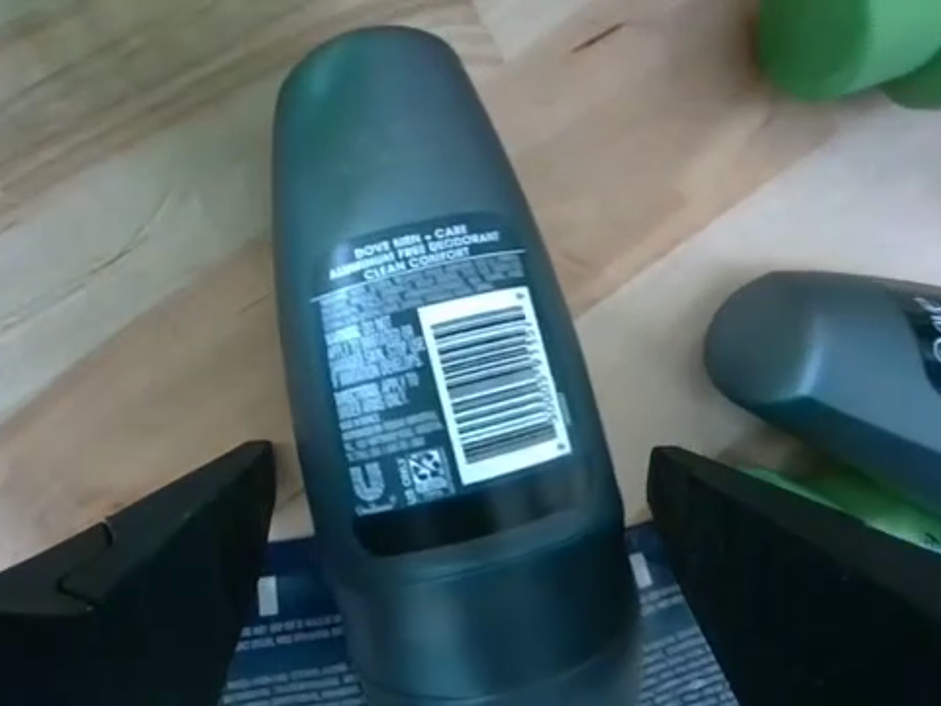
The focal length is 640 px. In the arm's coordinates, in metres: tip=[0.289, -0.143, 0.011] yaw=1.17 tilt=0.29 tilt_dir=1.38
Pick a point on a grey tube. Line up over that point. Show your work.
Grey tube: pixel (447, 373)
Where the gripper would land: (464, 469)
Offset right in the image ≈ -0.012 m
Offset up in the image ≈ 0.025 m
Image right, in the arm's axes = (cos(yaw), sin(yaw)) = (cos(1.17), sin(1.17)) = (0.390, 0.921)
Image up, in the arm's axes = (-sin(yaw), cos(yaw)) = (-0.921, 0.390)
Move = offset right × image right + offset up × image up = -0.012 × (0.390, 0.921) + 0.025 × (-0.921, 0.390) = (-0.028, -0.001) m
Target = tip + move = (0.289, -0.143) + (-0.028, -0.001) = (0.261, -0.144) m
Length of the move = √((-0.028)² + (-0.001)²) = 0.028 m
Already lined up (within 0.02 m)? 0.028 ≥ 0.02, so no
